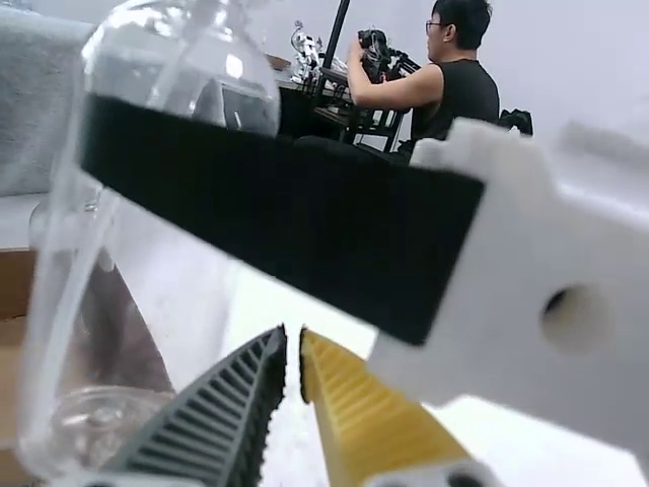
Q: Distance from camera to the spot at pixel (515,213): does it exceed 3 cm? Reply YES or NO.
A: YES
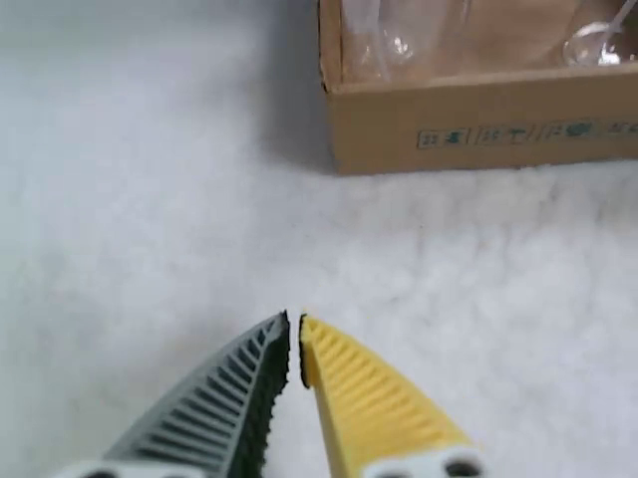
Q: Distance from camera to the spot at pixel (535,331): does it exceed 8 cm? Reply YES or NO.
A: YES
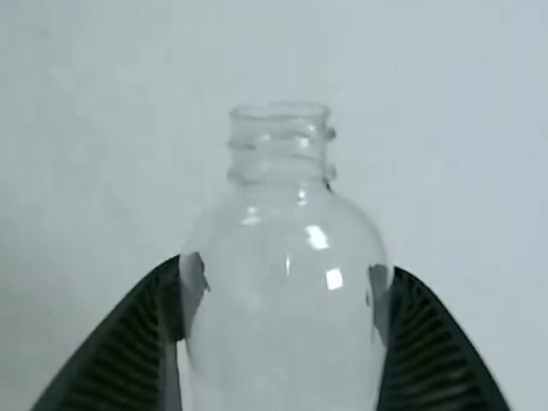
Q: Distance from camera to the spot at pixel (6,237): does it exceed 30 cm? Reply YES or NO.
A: NO
